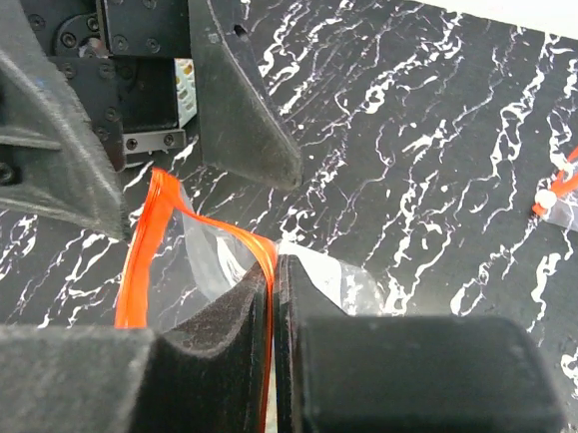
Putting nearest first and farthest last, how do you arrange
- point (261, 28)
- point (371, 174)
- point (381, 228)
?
1. point (381, 228)
2. point (371, 174)
3. point (261, 28)

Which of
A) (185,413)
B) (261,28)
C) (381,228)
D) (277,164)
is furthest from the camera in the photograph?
(261,28)

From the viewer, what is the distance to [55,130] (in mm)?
120

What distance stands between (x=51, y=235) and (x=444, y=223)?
0.478 meters

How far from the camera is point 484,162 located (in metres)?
0.420

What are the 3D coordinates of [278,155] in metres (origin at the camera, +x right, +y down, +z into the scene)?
(-0.004, -0.025, 0.160)

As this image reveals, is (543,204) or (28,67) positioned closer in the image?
(28,67)

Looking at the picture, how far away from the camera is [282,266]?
13.1cm

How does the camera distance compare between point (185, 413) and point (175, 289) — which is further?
point (175, 289)

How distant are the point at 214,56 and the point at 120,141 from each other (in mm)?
58

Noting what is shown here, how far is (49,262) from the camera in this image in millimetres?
489

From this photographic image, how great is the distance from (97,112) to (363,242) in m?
0.299

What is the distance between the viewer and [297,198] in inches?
17.79

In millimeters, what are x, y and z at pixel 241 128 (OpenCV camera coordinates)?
(-21, -39, 173)

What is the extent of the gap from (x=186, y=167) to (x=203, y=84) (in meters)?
0.334

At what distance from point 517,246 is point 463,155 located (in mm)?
115

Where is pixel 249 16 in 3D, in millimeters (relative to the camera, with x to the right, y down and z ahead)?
(-62, -310, 606)

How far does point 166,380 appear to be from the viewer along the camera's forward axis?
39 mm

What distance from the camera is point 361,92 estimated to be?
1.631 ft

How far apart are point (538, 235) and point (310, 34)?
0.398 metres

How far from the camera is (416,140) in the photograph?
45.0 cm

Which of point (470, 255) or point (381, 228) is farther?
point (381, 228)

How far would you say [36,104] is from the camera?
123 mm
